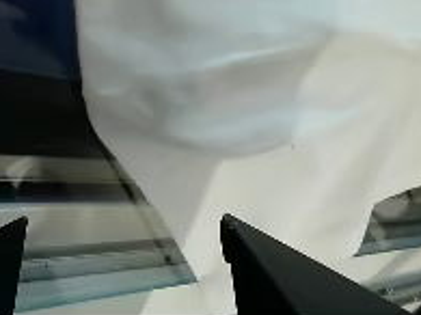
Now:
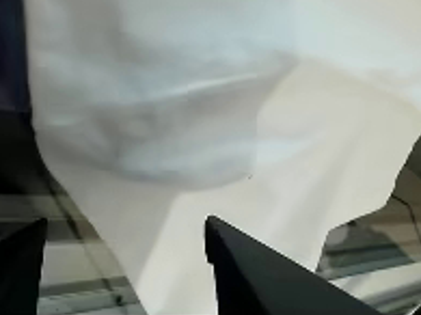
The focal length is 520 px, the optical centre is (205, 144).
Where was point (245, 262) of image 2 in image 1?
on the gripper
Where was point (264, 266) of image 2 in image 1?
on the gripper
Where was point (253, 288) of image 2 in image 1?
on the gripper
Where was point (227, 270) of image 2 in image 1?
on the gripper
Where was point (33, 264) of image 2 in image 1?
on the gripper
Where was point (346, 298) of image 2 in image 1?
on the gripper
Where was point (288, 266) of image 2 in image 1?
on the gripper
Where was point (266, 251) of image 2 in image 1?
on the gripper
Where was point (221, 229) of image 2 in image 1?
on the gripper
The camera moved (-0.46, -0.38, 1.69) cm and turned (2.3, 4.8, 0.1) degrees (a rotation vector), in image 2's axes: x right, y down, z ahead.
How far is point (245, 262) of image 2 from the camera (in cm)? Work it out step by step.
Match in image 1: it moves with the camera, so can't triangulate
Depth by eye ≈ 12.7 cm
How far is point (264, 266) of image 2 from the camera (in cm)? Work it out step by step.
Match in image 1: it moves with the camera, so can't triangulate
Depth by eye ≈ 12.3 cm
